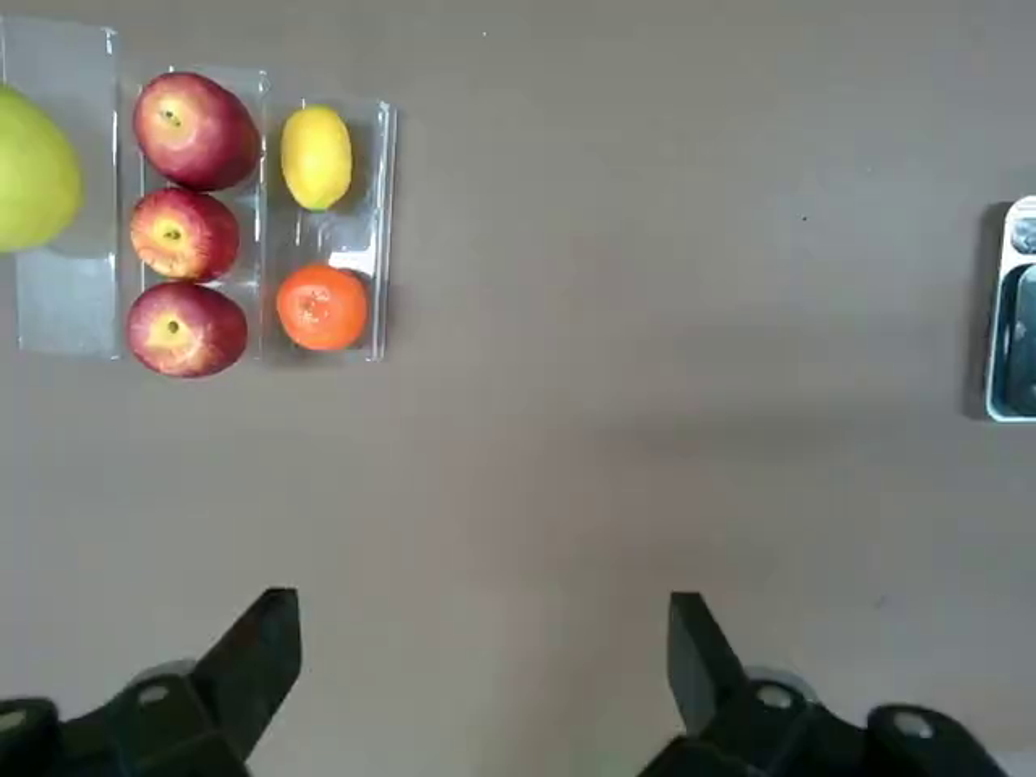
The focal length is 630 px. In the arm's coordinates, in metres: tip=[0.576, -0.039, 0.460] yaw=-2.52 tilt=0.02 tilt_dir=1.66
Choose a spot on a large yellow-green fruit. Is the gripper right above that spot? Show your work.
Large yellow-green fruit: pixel (33, 170)
Where the gripper would land: (526, 380)
Gap right in the picture ≈ -0.303 m
Gap up in the picture ≈ 0.157 m
Picture right, in the arm's axes = (cos(yaw), sin(yaw)) = (cos(-2.52), sin(-2.52)) = (-0.813, -0.582)
Picture up, in the arm's axes = (-sin(yaw), cos(yaw)) = (0.582, -0.813)
Move = gap right × picture right + gap up × picture up = -0.303 × (-0.813, -0.582) + 0.157 × (0.582, -0.813) = (0.338, 0.049) m
Goal = tip + move = (0.576, -0.039) + (0.338, 0.049) = (0.914, 0.010) m
Length of the move = √(0.338² + 0.049²) = 0.342 m
Lined up (within 0.02 m)? 0.342 ≥ 0.02, so no
